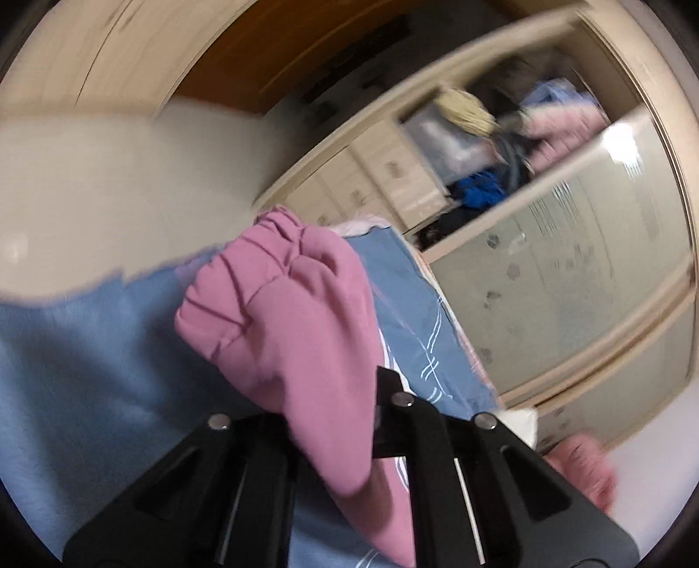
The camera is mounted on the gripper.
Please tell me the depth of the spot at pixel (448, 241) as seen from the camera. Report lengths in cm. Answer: Around 93.6 cm.
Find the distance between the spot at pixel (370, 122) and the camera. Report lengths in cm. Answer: About 93.0 cm.
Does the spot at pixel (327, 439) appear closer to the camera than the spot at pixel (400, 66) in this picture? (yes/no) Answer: yes
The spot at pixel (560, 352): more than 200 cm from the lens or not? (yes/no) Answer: no
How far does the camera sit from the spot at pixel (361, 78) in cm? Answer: Estimated at 301.5 cm.
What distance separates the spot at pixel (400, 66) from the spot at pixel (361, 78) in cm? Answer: About 57.8 cm, straight-line.
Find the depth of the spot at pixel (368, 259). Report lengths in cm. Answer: 48.7 cm.
